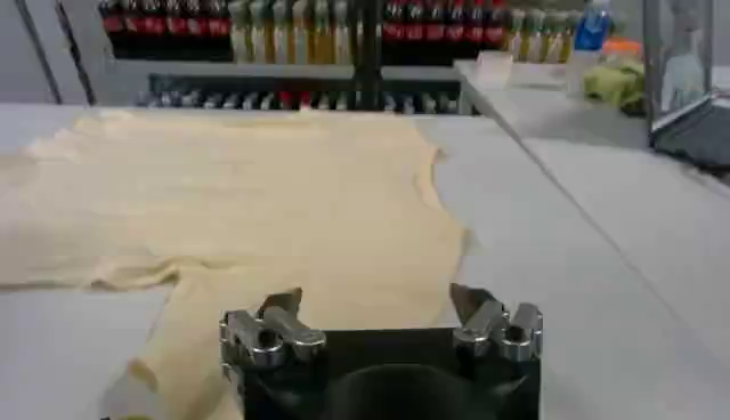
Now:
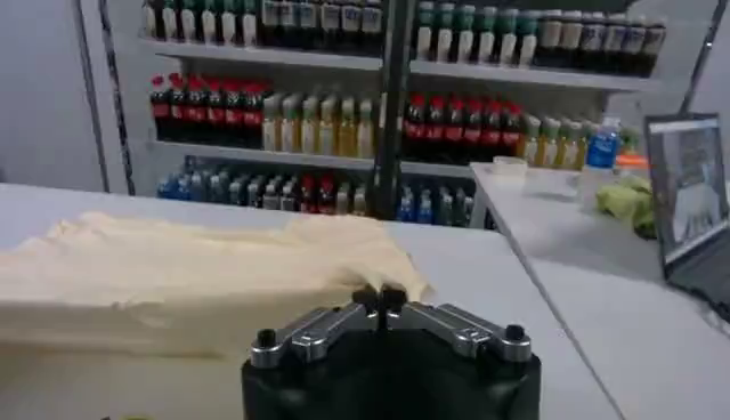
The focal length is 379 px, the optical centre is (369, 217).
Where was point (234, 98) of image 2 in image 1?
[195, 5]
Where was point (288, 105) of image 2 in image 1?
[256, 10]
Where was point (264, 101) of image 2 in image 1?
[228, 6]
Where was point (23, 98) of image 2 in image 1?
out of view
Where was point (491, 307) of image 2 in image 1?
[491, 178]
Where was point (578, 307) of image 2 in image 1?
[572, 174]
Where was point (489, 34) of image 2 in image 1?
out of view
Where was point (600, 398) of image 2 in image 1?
[597, 239]
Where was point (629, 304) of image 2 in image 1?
[618, 169]
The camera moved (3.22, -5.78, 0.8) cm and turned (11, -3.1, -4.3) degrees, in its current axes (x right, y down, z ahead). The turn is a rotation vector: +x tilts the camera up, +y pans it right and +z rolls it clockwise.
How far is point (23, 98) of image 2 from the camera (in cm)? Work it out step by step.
Same point in image 1: out of view, so can't triangulate
Estimated depth ≈ 206.3 cm
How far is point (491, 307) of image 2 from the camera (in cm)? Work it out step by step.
Same point in image 1: (491, 178)
Lens distortion: small
Corrected for the turn = (491, 178) rotated by (-11, 3.1, 4.3) degrees = (514, 261)
Shift in y = 261 - 307 = -46 px
Pixels from centre = 261 - 217 = 44 px
Depth = (focal length * move down - pixels from centre * move ahead) / shift = (379 * (-5.78) - 44 * 0.8) / (-46) = (-2190.62 - 35.2) / (-46) = -2225.82 / (-46) = 48.4 cm
